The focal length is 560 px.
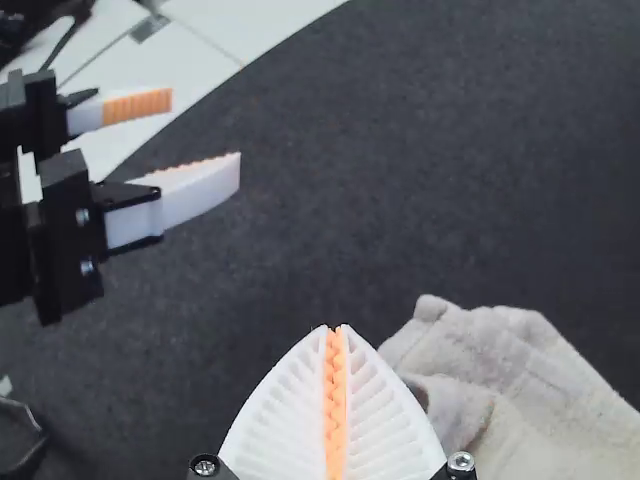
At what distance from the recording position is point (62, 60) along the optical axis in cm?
58.7

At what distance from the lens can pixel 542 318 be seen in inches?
10.16

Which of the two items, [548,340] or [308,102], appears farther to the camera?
[308,102]

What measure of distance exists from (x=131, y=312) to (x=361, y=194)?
169 millimetres

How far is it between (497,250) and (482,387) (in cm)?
9.1

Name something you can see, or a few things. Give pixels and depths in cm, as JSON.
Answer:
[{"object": "towel", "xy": [500, 380], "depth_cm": 24.4}]

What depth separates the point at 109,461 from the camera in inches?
11.38

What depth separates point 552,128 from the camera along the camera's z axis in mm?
337

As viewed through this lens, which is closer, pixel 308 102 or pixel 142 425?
pixel 142 425

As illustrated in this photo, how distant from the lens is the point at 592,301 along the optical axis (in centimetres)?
27.1

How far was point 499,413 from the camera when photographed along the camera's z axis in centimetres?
23.7

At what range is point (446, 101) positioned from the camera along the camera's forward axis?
1.215 feet

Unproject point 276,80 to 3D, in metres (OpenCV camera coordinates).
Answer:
(-0.041, -0.138, 0.424)

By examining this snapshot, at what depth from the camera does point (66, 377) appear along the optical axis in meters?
0.329

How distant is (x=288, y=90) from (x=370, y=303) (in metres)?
0.196

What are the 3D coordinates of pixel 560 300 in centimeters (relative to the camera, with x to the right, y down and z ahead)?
(12.7, 2.7, 27.7)

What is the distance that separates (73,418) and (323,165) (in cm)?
24.1

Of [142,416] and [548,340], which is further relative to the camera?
[142,416]
